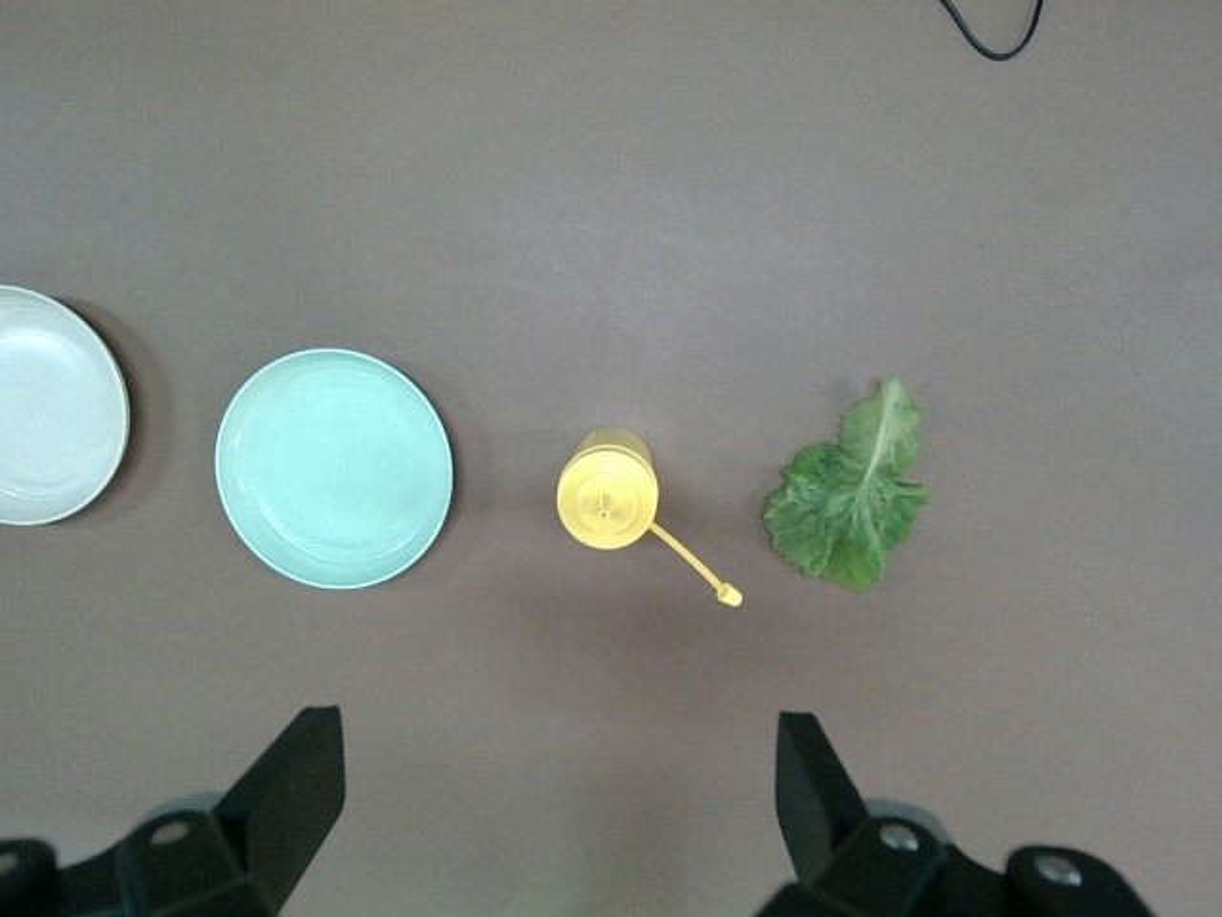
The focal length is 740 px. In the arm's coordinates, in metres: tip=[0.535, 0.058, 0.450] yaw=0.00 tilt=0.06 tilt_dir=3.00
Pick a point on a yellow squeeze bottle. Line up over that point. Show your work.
Yellow squeeze bottle: pixel (608, 488)
Spot straight below the gripper: (619, 511)
Error right in the picture ≈ -0.007 m
Error up in the picture ≈ 0.013 m
Picture right, in the arm's axes = (cos(yaw), sin(yaw)) = (cos(0.00), sin(0.00)) = (1.000, 0.000)
Picture up, in the arm's axes = (-sin(yaw), cos(yaw)) = (0.000, 1.000)
Move = error right × picture right + error up × picture up = -0.007 × (1.000, 0.000) + 0.013 × (0.000, 1.000) = (-0.007, 0.013) m
Goal = tip + move = (0.535, 0.058) + (-0.007, 0.013) = (0.528, 0.071) m
Distance to move = √((-0.007)² + 0.013²) = 0.015 m
Lined up already (within 0.02 m)? 0.015 < 0.02, so yes
